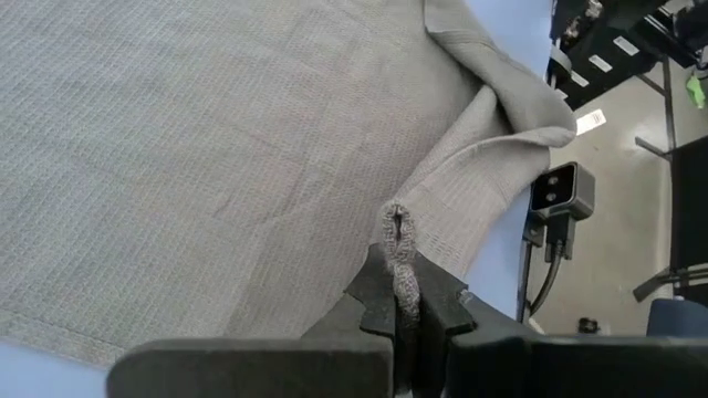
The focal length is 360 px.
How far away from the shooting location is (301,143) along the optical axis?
266 millimetres

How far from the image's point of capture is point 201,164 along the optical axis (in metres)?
0.235

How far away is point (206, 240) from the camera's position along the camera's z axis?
22.0 cm

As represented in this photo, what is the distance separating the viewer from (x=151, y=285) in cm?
20.1

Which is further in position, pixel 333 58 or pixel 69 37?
pixel 333 58

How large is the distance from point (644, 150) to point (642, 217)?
0.463 m

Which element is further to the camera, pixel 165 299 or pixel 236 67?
pixel 236 67

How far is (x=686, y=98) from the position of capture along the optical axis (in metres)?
2.361

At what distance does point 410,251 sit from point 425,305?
2.3 centimetres

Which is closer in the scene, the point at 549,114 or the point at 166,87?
the point at 166,87

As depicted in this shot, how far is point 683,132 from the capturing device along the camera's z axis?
219.6 cm

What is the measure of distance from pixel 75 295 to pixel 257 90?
17.3cm

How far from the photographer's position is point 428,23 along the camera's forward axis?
369mm

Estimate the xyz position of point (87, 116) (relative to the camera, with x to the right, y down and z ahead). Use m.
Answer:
(-0.165, -0.053, 0.217)

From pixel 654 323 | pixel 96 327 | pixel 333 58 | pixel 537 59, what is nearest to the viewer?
pixel 96 327

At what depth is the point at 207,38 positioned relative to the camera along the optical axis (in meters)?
0.267

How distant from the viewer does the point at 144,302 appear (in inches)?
7.77

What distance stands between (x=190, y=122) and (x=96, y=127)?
2.10 inches

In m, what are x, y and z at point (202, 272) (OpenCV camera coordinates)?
(-0.092, 0.042, 0.214)

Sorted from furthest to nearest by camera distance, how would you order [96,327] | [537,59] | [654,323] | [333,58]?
[654,323] → [537,59] → [333,58] → [96,327]

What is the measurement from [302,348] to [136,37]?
0.945 feet

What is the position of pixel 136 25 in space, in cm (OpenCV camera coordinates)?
(-15.4, -12.4, 24.9)

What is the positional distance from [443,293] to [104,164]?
22.2 centimetres
